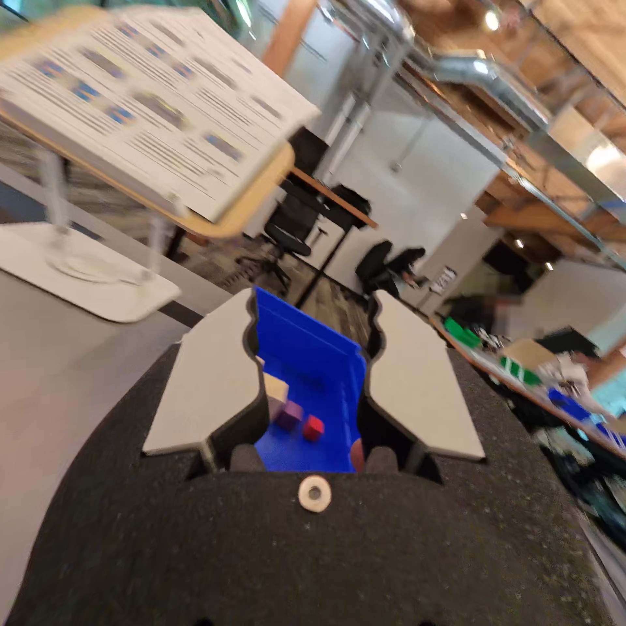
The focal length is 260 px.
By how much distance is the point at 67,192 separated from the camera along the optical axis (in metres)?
2.067

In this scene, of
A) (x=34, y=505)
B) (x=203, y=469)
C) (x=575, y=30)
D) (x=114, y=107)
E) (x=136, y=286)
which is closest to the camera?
(x=203, y=469)

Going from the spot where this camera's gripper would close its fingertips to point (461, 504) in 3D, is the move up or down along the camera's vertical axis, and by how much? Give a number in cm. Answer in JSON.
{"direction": "down", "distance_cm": 4.6}

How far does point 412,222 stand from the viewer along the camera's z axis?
4364 mm

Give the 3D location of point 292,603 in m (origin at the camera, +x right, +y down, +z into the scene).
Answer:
(-0.003, 0.042, 0.038)

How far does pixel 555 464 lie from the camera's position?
280.5 centimetres

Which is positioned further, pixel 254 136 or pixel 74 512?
pixel 254 136

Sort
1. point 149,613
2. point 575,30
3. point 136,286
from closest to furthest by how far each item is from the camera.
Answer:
point 149,613, point 136,286, point 575,30

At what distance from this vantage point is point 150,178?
0.321 meters

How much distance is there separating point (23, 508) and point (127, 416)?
209 millimetres

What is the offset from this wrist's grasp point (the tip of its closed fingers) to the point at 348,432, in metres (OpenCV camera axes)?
(0.045, 0.164, 0.196)

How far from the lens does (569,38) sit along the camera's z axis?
209.5cm

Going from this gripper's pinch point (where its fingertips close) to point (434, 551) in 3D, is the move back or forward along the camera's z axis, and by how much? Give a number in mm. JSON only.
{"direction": "back", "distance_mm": 100}

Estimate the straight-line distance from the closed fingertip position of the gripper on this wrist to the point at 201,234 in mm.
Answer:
252

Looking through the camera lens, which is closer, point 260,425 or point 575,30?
point 260,425

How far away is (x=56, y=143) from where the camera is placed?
298 mm

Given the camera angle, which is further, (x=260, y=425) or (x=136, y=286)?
(x=136, y=286)

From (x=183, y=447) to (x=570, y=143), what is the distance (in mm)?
3806

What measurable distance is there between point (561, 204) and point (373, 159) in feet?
10.557

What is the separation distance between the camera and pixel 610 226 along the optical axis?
154.61 inches

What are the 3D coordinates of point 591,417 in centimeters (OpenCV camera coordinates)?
(253.8, 95.2, 239.3)

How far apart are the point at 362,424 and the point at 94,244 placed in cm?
56.2

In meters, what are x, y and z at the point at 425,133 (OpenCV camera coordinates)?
(1.682, -2.673, 3.911)

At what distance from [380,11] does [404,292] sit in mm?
3638

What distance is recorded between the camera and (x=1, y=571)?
0.151 metres

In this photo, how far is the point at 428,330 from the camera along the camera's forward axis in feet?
0.323

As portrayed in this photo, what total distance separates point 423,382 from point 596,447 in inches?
134.82
